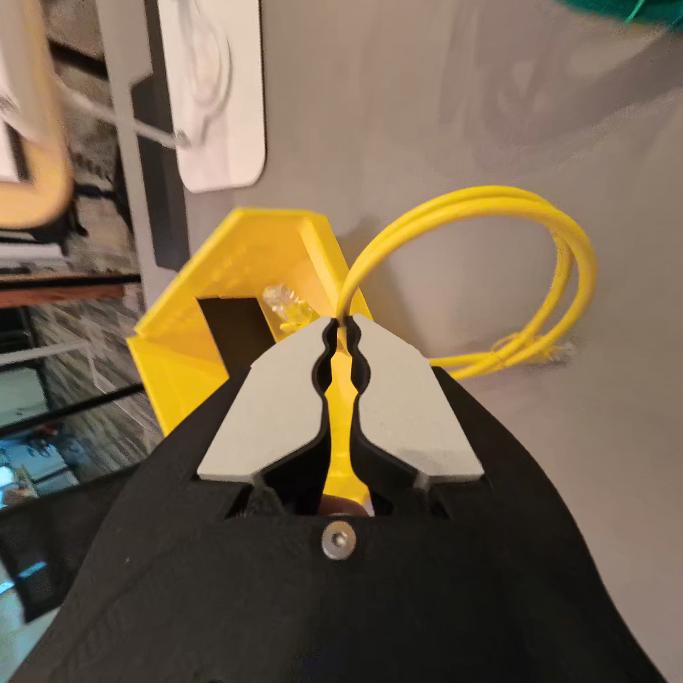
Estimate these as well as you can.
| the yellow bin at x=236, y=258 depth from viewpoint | 24.3 centimetres |
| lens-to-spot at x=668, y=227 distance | 15.1 centimetres |
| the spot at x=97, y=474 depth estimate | 430.9 centimetres |
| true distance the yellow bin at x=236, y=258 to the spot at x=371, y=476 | 22.2 centimetres |
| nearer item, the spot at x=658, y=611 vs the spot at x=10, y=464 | The spot at x=658, y=611 |
